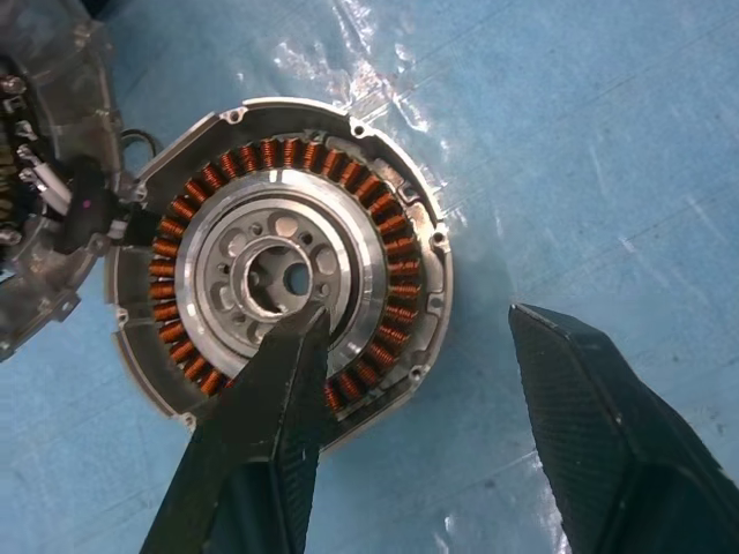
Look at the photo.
Camera distance of the motor housing seen at (278, 266)?
1: 27.6 cm 2: 13.7 cm 3: 19.4 cm
Answer: 2
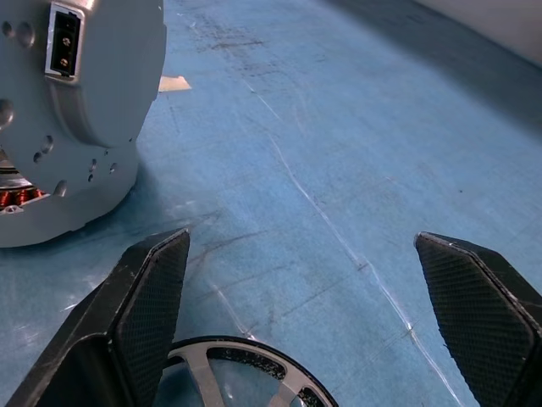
Camera distance of the spot at (199, 186)?
1: 9.4 cm 2: 4.7 cm 3: 18.8 cm 4: 37.4 cm
Answer: 3
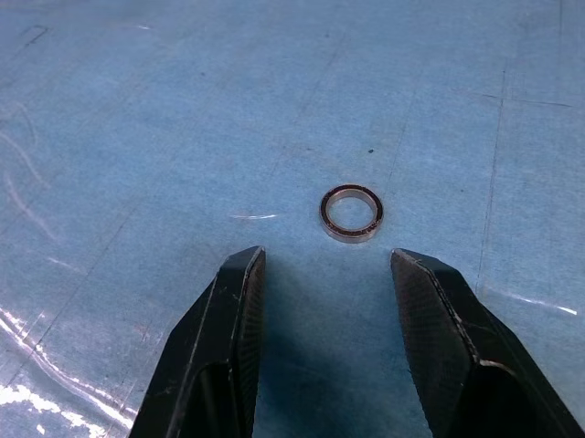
Camera distance of the spot at (481, 112)?
1: 5.4 cm 2: 23.9 cm 3: 14.5 cm 4: 8.9 cm
Answer: 3
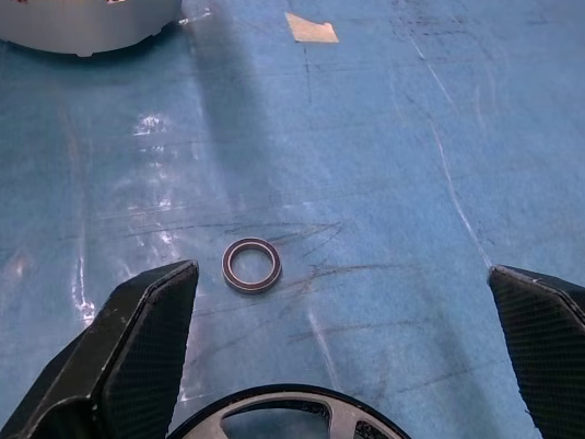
Camera distance of the spot at (67, 15)?
1: 17.6 cm 2: 28.7 cm
Answer: 1
